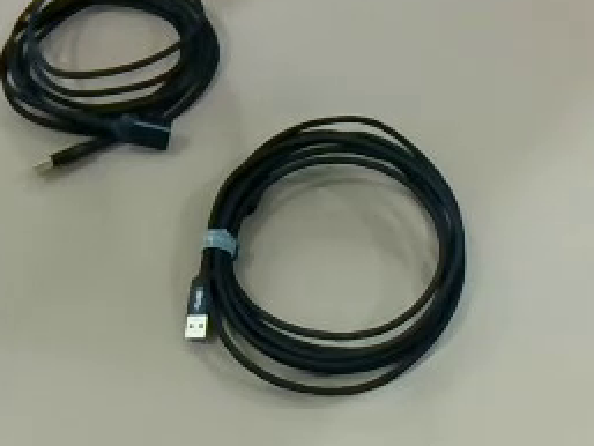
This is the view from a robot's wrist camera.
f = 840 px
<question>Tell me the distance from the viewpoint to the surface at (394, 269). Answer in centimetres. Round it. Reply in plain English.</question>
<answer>Relative to the camera, the surface at (394, 269) sits at a depth of 46 cm.</answer>
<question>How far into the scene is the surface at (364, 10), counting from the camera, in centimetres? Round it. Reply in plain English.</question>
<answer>The camera is separated from the surface at (364, 10) by 57 cm.</answer>
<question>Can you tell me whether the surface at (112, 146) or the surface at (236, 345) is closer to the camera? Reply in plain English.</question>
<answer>Of the surface at (112, 146) and the surface at (236, 345), the camera is closer to the surface at (236, 345).</answer>
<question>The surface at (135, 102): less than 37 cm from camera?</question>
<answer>no</answer>
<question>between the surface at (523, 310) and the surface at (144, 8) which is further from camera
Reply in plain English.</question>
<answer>Depth comparison of the surface at (523, 310) and the surface at (144, 8): the farther is the surface at (144, 8).</answer>
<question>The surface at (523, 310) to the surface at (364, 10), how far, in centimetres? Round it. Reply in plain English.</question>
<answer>The distance from the surface at (523, 310) to the surface at (364, 10) is 24 cm.</answer>
